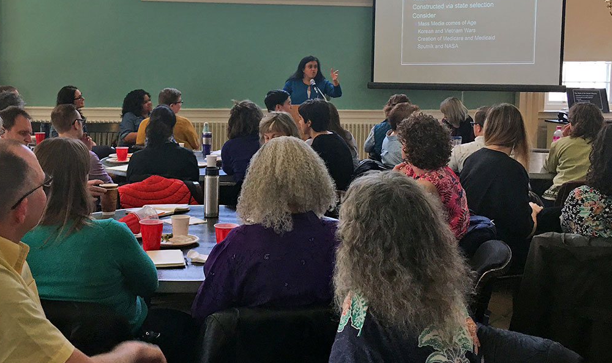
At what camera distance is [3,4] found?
7.76 metres

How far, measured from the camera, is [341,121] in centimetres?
830

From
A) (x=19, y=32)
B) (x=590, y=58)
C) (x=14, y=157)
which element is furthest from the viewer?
(x=590, y=58)

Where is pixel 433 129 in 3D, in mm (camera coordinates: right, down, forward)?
(554, -225, 2924)

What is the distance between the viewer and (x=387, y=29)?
8069mm

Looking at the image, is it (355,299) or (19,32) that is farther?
(19,32)

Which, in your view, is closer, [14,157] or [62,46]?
[14,157]

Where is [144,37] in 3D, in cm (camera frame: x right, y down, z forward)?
(-192, -171, 795)

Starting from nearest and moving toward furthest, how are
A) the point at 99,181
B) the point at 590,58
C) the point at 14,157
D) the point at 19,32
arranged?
the point at 14,157 < the point at 99,181 < the point at 19,32 < the point at 590,58

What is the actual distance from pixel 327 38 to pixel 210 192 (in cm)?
537

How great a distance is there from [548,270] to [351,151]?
236 centimetres

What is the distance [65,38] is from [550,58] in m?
5.64

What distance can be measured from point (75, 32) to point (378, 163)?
4730 millimetres

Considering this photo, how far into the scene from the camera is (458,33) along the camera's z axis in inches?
311

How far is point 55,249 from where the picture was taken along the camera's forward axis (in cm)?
196

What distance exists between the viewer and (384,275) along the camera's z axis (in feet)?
4.66

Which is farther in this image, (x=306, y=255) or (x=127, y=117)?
(x=127, y=117)

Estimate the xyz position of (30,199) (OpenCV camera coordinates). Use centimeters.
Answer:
(-55, 4, 135)

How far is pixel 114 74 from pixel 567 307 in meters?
6.57

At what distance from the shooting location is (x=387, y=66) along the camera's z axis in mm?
8185

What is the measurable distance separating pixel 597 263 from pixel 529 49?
5796mm

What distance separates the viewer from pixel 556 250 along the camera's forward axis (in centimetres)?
252

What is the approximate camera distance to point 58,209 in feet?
6.54
